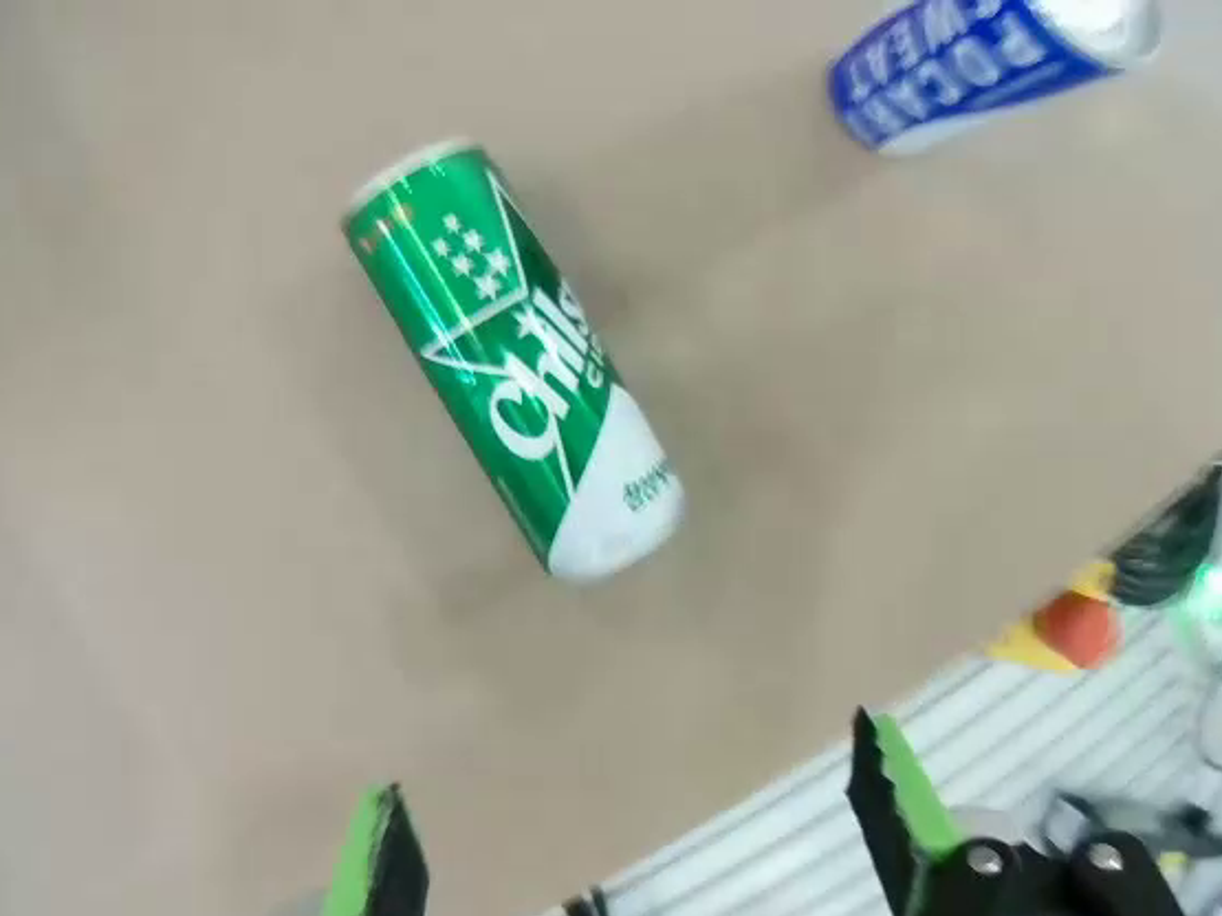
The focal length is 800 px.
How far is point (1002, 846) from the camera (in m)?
0.093
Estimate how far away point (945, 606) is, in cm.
30.3
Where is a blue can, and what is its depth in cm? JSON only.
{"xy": [987, 49], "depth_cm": 16.5}
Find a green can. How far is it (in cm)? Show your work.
Position in the image: (514, 397)
Opposite edges: (396, 166), (637, 560)
Apparent size = √((637 - 396)² + (560 - 166)²) = 462 px
Actual size ≈ 13.7 cm
Depth = focal length × actual size / apparent size = 800 × 13.7 / 462 = 23.7 cm
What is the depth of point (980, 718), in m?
0.466
